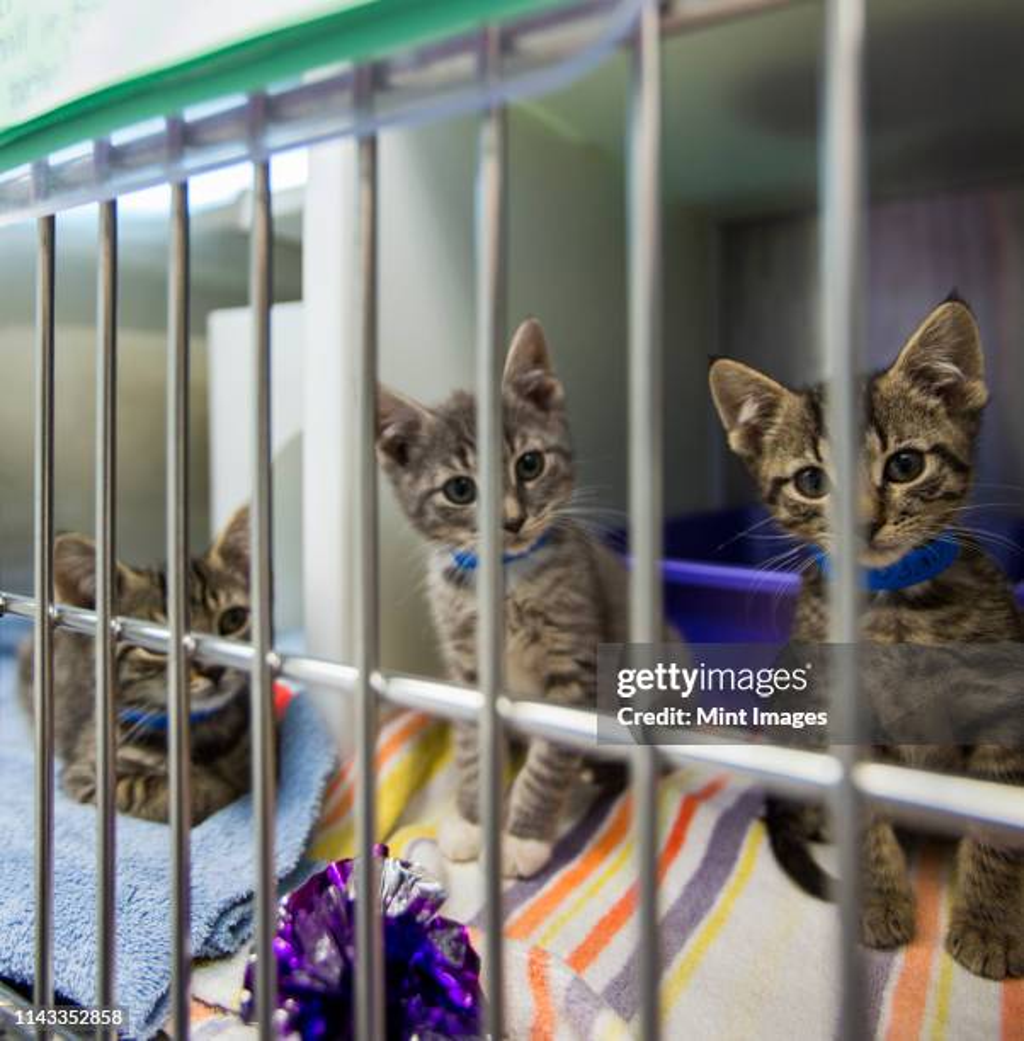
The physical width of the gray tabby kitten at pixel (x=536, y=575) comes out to 10 centimetres.
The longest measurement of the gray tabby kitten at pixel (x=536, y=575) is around 27 centimetres.
